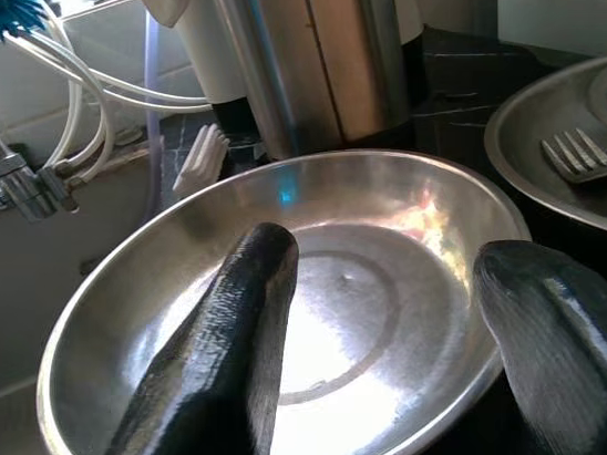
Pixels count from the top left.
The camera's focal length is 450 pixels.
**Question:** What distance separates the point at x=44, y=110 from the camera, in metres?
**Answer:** 0.474 metres

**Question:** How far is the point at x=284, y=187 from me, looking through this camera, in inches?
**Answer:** 9.9 inches

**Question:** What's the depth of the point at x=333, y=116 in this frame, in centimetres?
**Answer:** 29.7 centimetres

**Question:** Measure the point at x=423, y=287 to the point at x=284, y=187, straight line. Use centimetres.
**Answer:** 10.2 centimetres

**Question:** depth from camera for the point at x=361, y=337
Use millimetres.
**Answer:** 180 millimetres

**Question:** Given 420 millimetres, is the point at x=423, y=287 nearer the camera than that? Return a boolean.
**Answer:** True

